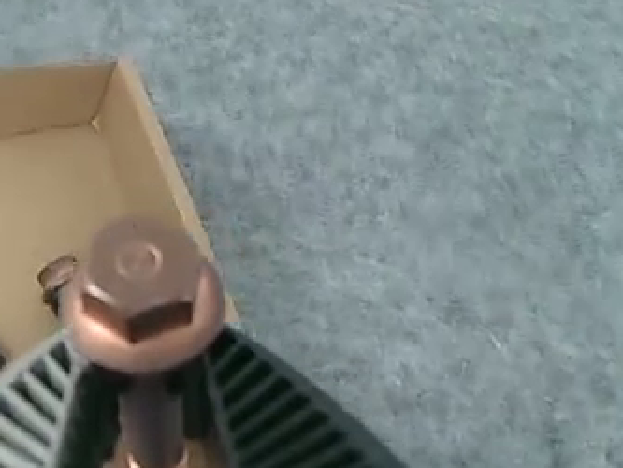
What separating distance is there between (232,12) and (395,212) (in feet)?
0.39

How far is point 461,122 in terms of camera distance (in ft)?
1.27

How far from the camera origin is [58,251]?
0.951 feet

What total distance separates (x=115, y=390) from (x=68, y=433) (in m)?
0.01

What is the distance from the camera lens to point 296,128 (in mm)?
357

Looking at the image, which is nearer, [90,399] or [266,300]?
[90,399]

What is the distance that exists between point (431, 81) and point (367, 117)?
43 mm

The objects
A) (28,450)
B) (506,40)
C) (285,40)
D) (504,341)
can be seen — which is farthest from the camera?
(506,40)

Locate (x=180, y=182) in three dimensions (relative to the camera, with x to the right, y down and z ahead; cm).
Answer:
(-4.3, -1.7, 27.8)

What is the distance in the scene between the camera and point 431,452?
30.3 cm

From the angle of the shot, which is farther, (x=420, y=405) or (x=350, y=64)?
(x=350, y=64)

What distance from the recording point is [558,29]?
1.449 feet

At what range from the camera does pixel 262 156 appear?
1.129 feet

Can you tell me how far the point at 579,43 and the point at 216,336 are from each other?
378mm

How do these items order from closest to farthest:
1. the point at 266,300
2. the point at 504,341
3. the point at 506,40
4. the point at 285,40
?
the point at 266,300 < the point at 504,341 < the point at 285,40 < the point at 506,40

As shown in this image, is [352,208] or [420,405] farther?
[352,208]

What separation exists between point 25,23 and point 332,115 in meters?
0.13

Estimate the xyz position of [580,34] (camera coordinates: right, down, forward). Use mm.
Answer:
(135, -100, 444)

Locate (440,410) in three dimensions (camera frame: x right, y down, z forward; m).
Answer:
(0.046, 0.064, 0.312)

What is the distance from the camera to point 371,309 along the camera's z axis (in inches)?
12.70

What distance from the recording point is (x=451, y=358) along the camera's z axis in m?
0.32

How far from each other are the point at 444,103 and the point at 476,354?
12.2 centimetres

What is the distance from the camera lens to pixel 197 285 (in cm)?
9.6
